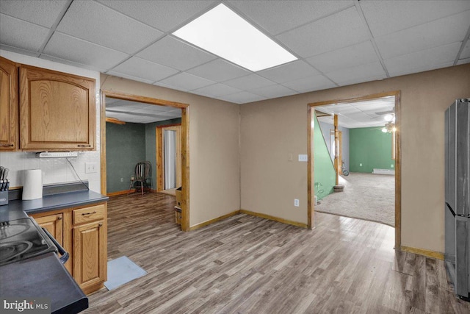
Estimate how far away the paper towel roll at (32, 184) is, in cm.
224.6
